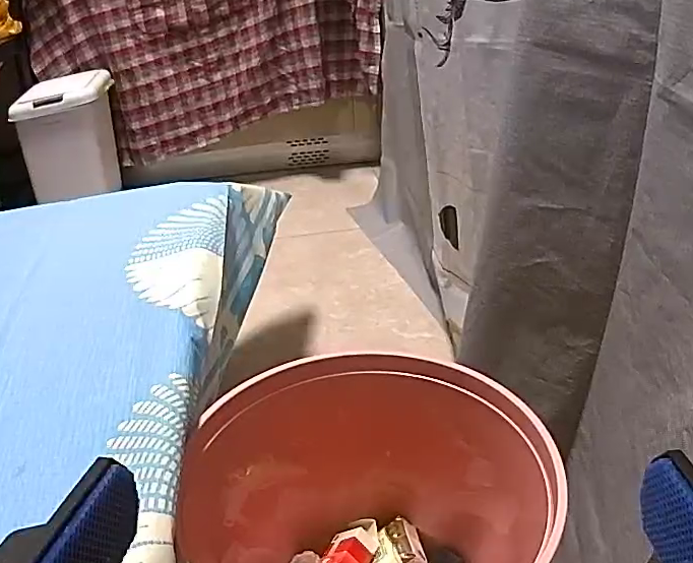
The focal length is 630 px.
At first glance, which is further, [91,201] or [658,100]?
[91,201]

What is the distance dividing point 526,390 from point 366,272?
63.3 centimetres

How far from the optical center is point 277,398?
45.9 centimetres

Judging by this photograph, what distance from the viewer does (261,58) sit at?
1.32 m

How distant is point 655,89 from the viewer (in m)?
0.33

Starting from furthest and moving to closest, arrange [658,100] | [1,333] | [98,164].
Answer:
[98,164], [1,333], [658,100]

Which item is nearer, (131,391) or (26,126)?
(131,391)

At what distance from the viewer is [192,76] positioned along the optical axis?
1.31 meters

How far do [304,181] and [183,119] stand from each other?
1.084ft

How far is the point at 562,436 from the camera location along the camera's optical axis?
49.9 cm

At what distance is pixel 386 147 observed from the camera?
128.6 cm

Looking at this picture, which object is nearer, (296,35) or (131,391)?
(131,391)

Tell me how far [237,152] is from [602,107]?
3.984 feet

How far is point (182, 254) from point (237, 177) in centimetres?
102.1

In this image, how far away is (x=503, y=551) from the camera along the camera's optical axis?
43.3 centimetres

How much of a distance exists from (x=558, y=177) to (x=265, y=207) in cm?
43.9

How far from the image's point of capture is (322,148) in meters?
1.53

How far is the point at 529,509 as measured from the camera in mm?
388

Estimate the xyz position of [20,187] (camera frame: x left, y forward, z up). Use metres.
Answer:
(0.771, 1.320, 0.222)

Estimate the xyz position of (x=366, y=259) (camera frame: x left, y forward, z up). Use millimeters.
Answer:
(-37, 1160, 41)

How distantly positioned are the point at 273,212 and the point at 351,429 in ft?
1.27

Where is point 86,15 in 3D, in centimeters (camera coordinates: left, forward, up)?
(58.0, 120.7, 58.5)

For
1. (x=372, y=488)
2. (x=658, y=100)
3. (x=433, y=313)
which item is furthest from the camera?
(x=433, y=313)
